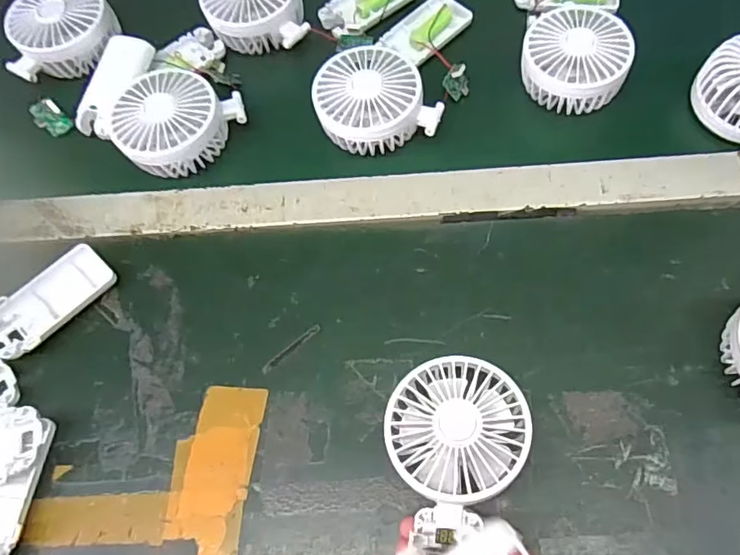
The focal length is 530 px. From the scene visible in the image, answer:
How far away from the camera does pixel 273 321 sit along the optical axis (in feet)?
1.33

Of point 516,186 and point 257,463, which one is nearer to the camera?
point 257,463

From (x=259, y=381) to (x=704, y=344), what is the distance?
31.7 centimetres

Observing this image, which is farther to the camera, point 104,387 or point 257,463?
point 104,387

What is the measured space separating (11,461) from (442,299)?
304mm

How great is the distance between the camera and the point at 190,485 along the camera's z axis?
0.36 m

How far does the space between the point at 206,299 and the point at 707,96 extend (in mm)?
431

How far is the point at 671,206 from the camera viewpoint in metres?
0.40

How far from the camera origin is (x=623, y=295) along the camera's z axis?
1.224 ft

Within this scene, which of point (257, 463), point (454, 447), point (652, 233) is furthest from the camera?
point (652, 233)

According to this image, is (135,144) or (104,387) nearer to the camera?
(104,387)

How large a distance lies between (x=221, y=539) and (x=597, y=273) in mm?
320

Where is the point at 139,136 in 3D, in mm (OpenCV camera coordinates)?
(-180, -110, 446)

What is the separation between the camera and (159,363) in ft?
1.32

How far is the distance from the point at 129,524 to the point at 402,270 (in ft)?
0.83

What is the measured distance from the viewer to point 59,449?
1.249 ft

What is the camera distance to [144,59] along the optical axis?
1.662 ft

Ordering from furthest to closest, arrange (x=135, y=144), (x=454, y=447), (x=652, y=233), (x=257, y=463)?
1. (x=135, y=144)
2. (x=652, y=233)
3. (x=257, y=463)
4. (x=454, y=447)

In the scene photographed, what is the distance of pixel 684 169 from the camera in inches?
15.60

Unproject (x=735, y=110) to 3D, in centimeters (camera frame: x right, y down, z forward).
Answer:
(28.9, -13.2, 39.5)

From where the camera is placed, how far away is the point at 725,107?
0.40 metres

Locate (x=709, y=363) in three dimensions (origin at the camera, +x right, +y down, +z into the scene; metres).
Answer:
(0.235, 0.059, 0.338)

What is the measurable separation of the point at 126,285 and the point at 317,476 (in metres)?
0.21
